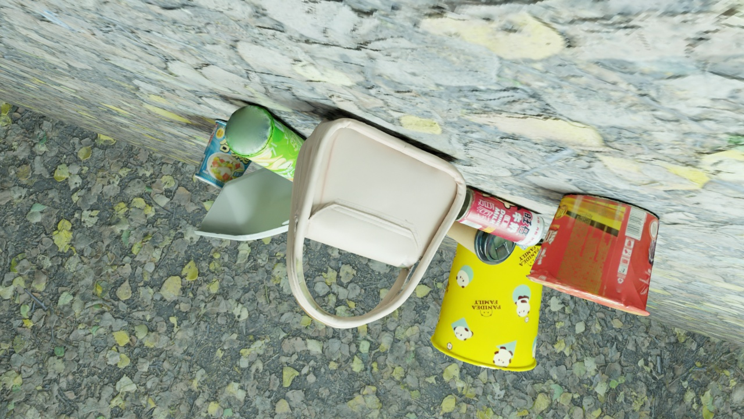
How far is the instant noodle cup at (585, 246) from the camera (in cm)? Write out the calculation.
Endpoints: (527, 275), (649, 314)
Actual size ~ 14.8 cm
Size in pixels = sqrt((649 - 527)**2 + (314 - 275)**2) = 128 px
Focal length ~ 530 px
Depth = focal length * actual size / size in pixels = 530 * 14.8 / 128 = 61.3 cm
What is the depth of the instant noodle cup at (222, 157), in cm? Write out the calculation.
Endpoints: (226, 121), (203, 181)
Actual size ~ 11.6 cm
Size in pixels = sqrt((226 - 203)**2 + (181 - 121)**2) = 64 px
Depth = focal length * actual size / size in pixels = 530 * 11.6 / 64 = 96.1 cm
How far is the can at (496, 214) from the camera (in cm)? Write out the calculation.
Endpoints: (462, 204), (544, 236)
Actual size ~ 13.2 cm
Size in pixels = sqrt((544 - 462)**2 + (236 - 204)**2) = 88 px
Depth = focal length * actual size / size in pixels = 530 * 13.2 / 88 = 79.5 cm
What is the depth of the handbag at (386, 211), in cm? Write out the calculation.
Endpoints: (398, 138), (313, 320)
Actual size ~ 23.7 cm
Size in pixels = sqrt((398 - 313)**2 + (320 - 138)**2) = 201 px
Depth = focal length * actual size / size in pixels = 530 * 23.7 / 201 = 62.5 cm
